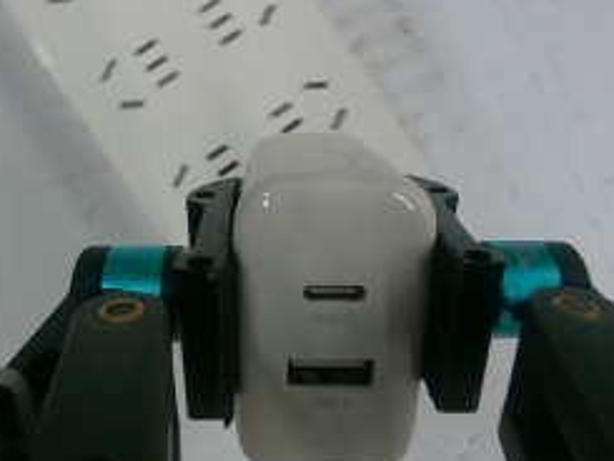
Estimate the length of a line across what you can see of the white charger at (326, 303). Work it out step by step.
True size ≈ 3.2 cm
Endpoints: (239, 303), (424, 303)
Size in pixels = 424 − 239 = 185 px
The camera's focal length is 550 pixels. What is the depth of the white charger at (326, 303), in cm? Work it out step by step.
Distance = focal length × true size / size in pixels = 550 × 3.2 / 185 = 9.5 cm
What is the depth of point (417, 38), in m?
0.209
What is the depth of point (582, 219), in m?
0.211
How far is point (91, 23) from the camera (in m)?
0.176
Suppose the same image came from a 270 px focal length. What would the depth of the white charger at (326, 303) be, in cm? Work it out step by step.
Distance = focal length × true size / size in pixels = 270 × 3.2 / 185 = 4.7 cm
